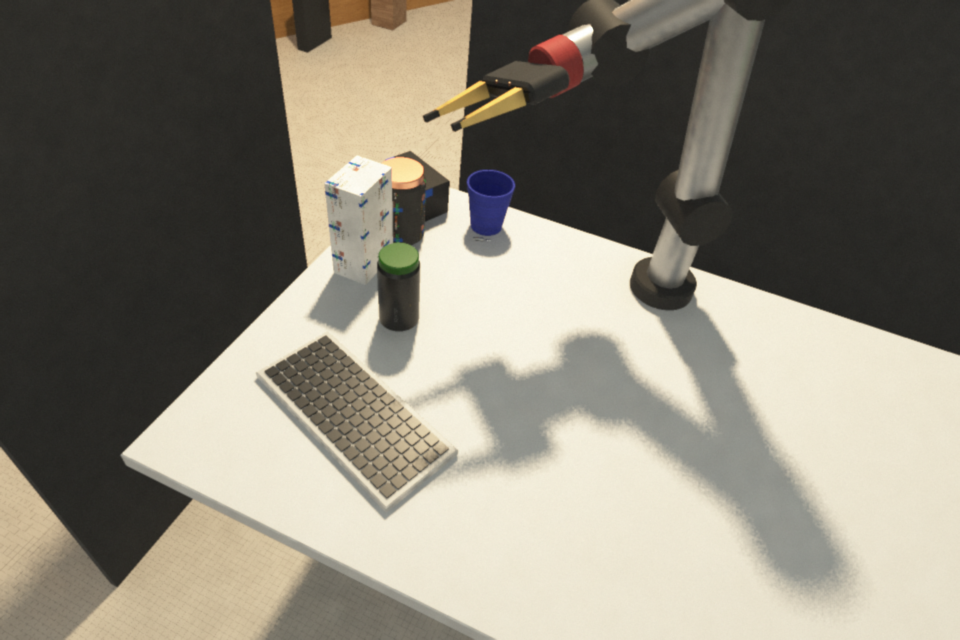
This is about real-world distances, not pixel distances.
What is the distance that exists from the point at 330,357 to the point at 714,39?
695 millimetres

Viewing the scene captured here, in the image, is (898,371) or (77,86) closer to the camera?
(77,86)

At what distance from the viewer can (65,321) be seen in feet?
3.507

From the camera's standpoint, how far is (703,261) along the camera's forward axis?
1.615 meters

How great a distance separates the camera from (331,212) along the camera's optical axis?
1.043 meters

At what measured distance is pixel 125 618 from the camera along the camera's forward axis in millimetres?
1413

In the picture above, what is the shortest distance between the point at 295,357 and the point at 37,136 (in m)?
0.475

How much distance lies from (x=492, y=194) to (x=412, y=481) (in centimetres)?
62.5

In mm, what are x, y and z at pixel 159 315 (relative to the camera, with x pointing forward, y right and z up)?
(1273, -634, 9)

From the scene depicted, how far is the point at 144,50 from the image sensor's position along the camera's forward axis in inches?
40.45

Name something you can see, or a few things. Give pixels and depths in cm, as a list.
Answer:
- jar (398, 286): 97.7 cm
- box (359, 217): 102.3 cm

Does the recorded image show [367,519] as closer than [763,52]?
Yes

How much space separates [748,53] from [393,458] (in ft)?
2.321

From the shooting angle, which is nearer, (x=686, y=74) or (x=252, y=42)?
(x=252, y=42)

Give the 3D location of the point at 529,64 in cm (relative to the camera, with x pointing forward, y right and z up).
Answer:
(88.6, 6.8, 35.2)

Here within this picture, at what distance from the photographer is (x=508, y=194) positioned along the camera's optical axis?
118.3cm

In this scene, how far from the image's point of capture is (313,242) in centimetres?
234.5

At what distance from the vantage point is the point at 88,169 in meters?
1.009
